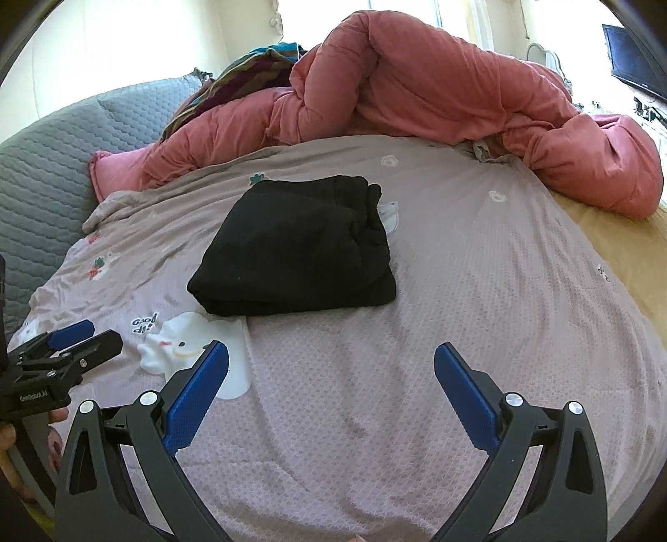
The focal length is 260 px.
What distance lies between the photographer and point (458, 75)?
319mm

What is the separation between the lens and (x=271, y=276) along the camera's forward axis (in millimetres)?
224

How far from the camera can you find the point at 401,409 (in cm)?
14.5

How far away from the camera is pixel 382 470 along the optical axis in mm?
114

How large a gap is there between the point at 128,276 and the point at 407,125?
66.9 centimetres

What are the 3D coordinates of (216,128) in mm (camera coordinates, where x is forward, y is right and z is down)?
(561, -309, -395)

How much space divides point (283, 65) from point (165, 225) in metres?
0.542

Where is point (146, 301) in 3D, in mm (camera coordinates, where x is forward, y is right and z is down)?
(281, -251, 37)

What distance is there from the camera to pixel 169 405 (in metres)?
0.063

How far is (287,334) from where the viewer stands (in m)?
0.216

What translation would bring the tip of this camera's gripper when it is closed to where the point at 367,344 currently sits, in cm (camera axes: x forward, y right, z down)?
(6.5, 2.7, 1.8)

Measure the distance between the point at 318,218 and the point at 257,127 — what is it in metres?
0.480

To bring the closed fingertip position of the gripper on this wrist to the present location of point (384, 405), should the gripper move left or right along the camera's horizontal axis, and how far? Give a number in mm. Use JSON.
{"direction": "right", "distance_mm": 34}

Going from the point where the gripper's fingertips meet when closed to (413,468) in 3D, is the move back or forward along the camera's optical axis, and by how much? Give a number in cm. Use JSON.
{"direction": "back", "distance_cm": 1.9}

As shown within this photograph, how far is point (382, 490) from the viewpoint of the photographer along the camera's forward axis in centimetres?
10.3

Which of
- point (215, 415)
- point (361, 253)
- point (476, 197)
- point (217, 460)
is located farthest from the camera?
point (476, 197)

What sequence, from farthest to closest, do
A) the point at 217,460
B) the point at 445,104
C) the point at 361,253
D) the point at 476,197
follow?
the point at 445,104 > the point at 476,197 > the point at 361,253 > the point at 217,460

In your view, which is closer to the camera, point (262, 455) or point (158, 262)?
point (262, 455)

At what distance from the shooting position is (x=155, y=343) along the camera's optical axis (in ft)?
0.690

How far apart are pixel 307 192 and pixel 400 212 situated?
132 mm

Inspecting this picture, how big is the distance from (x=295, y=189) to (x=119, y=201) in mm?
680

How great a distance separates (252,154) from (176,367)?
1.794 feet

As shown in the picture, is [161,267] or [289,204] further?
[161,267]

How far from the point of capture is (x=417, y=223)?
31.7cm

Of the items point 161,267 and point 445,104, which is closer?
point 161,267

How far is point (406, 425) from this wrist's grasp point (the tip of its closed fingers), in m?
0.074

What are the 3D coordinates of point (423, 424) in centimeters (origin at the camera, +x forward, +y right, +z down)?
(13.2, 5.8, 9.3)
